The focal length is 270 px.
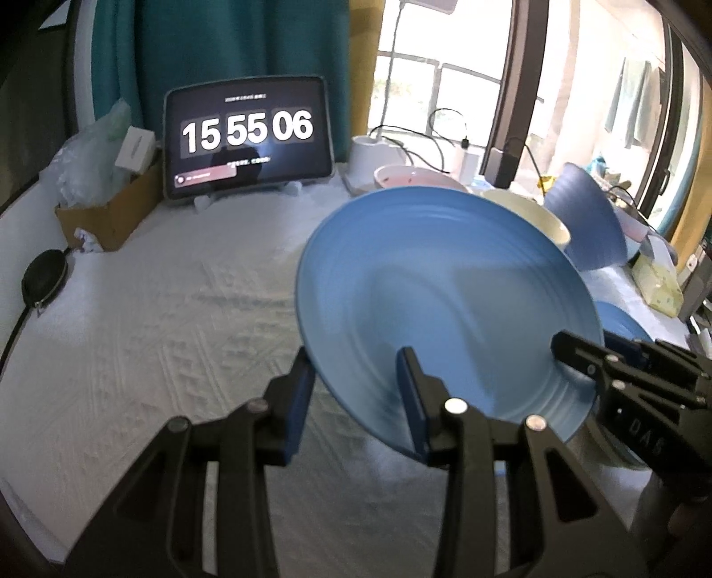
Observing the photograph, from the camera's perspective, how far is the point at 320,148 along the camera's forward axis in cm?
36.0

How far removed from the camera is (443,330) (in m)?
0.15

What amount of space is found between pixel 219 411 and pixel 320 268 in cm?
11.0

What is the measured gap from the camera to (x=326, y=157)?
1.204ft

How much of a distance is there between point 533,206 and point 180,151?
0.47 meters

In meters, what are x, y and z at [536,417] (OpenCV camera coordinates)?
(0.059, 0.042, 0.066)

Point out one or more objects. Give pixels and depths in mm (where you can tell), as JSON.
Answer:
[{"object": "large blue plate", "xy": [446, 302], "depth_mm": 158}, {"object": "black round case", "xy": [45, 277]}, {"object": "tablet clock", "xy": [247, 138], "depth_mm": 317}, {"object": "cardboard box", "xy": [111, 209]}]

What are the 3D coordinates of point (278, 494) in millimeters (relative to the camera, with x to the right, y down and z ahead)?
(-41, 113, 113)

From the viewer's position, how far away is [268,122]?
12.67 inches

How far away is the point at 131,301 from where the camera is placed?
19.2cm

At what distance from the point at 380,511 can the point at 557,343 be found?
14.1 centimetres

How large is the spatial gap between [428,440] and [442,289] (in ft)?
0.36

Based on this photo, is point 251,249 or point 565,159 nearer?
point 251,249

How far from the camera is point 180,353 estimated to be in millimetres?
168

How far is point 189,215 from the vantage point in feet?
0.98

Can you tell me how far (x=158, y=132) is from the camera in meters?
0.33

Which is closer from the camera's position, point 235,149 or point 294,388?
point 294,388

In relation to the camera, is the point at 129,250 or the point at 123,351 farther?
the point at 129,250
